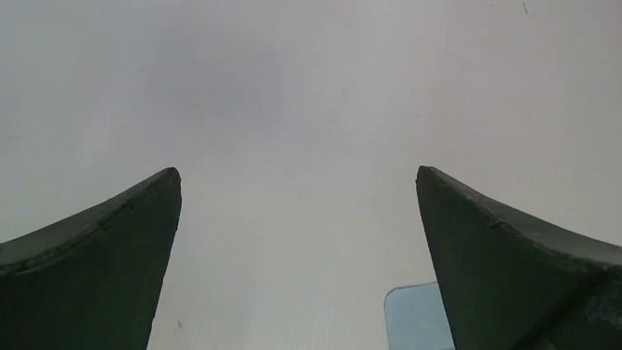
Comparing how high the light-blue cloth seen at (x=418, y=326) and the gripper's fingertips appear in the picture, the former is lower.
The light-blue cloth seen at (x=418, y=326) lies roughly 23 cm from the fingertips.
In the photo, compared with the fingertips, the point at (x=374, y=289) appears lower.
